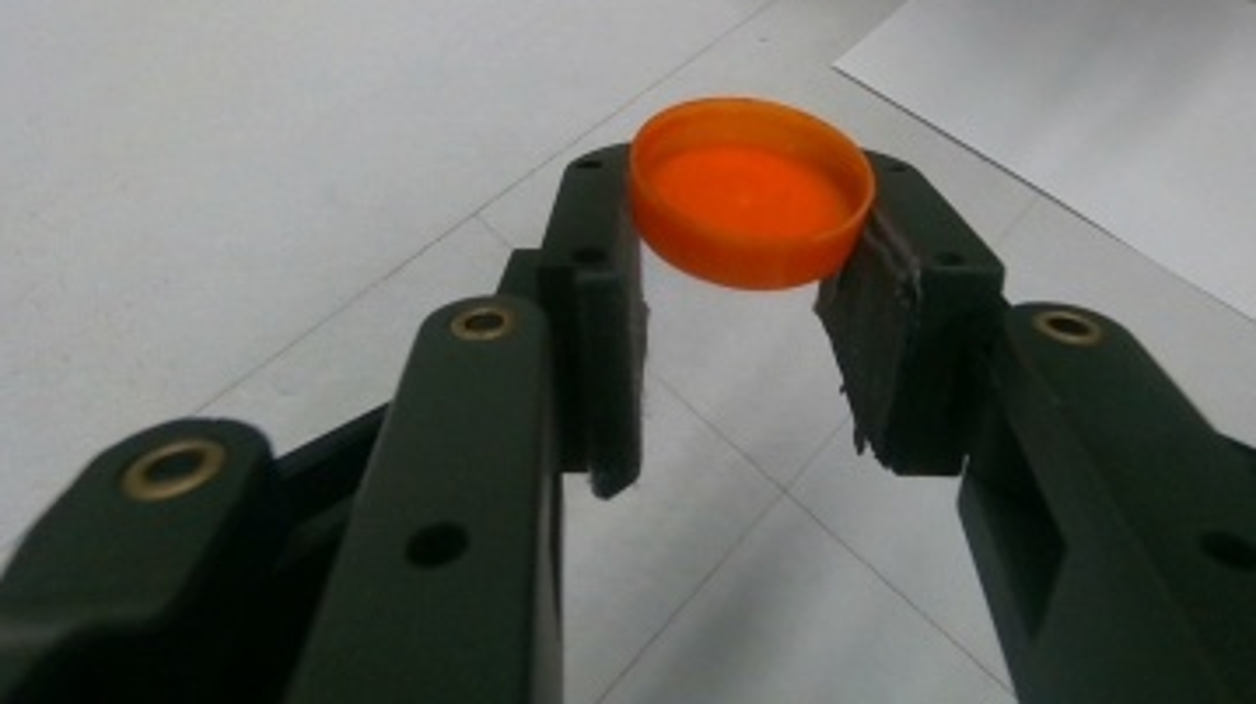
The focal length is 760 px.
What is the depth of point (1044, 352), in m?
0.074
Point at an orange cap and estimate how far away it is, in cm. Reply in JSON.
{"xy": [750, 190], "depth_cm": 10.2}
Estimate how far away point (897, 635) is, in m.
0.130
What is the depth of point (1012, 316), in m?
0.079
